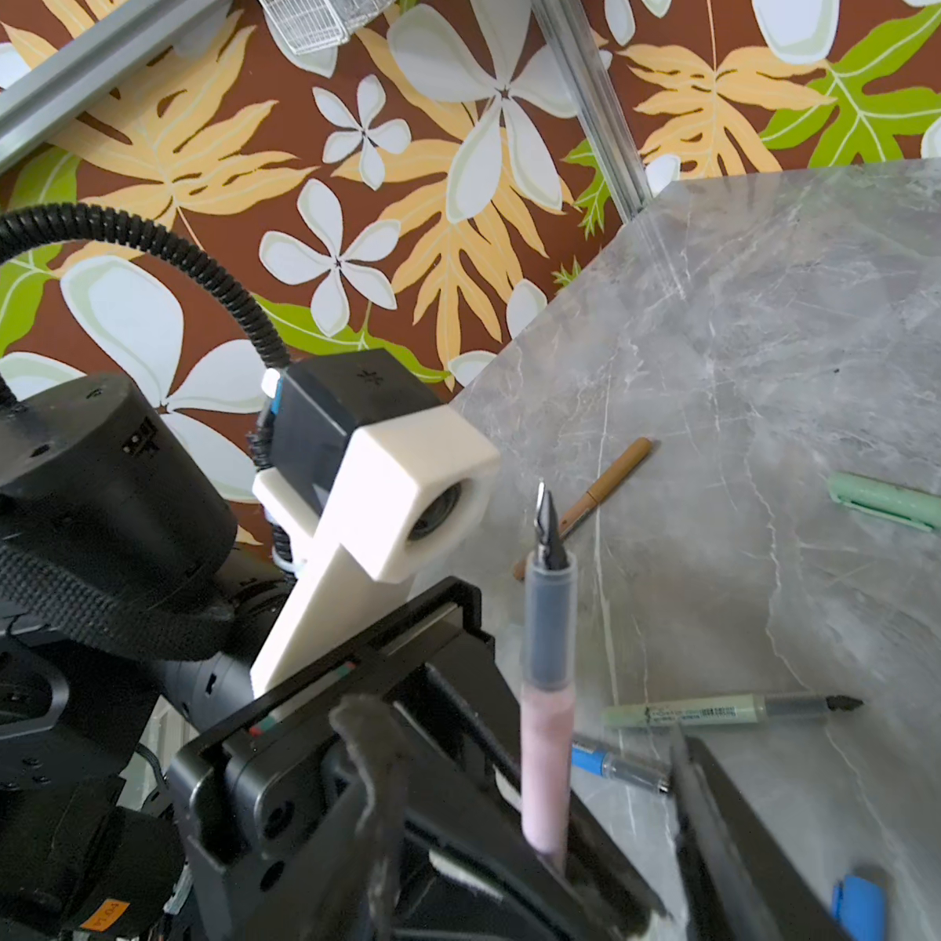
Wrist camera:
If the gripper's shell got scuffed by the brown pen at (630, 459), which side, right or left in the camera's view, would the scuff least likely be on? -> left
If the blue pen at (594, 759) and the pink pen at (546, 703) swapped places, would the blue pen at (594, 759) end up farther from the camera than it is now? -> no
